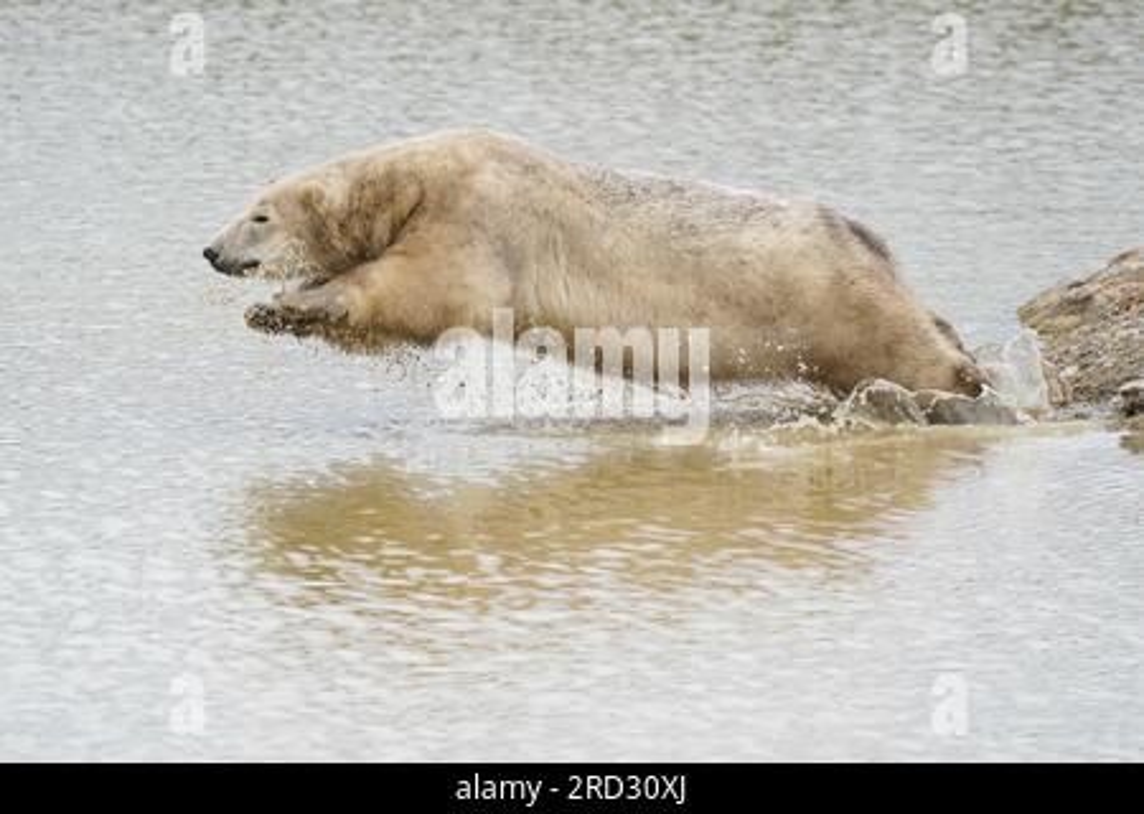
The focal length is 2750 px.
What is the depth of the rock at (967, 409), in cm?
1040.6
